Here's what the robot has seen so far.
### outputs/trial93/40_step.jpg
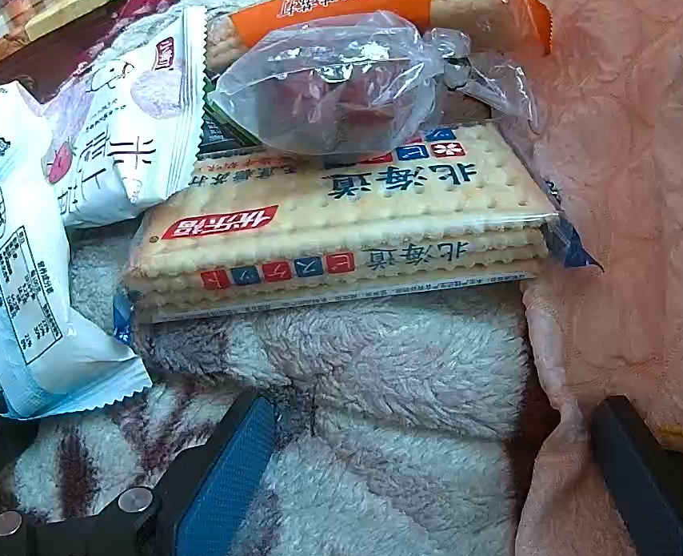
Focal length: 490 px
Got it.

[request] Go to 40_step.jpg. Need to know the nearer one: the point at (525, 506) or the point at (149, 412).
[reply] The point at (525, 506) is closer.
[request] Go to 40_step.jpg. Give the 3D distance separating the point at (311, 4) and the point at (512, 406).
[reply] Estimated: 5.0 in.
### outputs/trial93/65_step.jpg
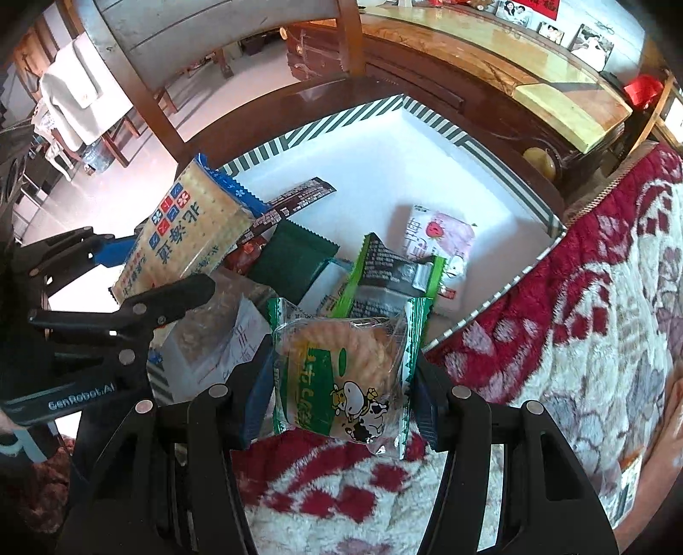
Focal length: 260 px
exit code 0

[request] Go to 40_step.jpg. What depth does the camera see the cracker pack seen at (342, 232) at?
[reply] 4.4 in, roughly.
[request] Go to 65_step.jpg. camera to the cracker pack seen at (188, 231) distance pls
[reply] The cracker pack seen at (188, 231) sits about 4.9 in away.
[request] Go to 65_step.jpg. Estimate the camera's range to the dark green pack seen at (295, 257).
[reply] Depth: 7.1 in.
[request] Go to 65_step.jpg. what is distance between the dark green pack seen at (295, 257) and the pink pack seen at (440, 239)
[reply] Best guess: 4.1 in.
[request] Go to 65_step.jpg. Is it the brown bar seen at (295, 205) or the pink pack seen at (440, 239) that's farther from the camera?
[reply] The brown bar lies farther out.
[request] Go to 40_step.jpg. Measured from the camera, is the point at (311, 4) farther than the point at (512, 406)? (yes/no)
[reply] Yes
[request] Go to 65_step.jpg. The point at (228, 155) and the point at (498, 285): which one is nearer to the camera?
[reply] the point at (498, 285)
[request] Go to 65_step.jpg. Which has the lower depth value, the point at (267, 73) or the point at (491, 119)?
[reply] The point at (491, 119) is closer to the camera.
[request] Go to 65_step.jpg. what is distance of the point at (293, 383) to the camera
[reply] It's 3.9 in away.
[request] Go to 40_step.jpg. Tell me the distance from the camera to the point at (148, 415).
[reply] Estimated at 4.8 in.
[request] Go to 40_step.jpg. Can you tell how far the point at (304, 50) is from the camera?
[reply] 4.2 in or so.
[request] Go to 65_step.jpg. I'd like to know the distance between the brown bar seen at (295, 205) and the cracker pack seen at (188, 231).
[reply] That's roughly 3.9 in.
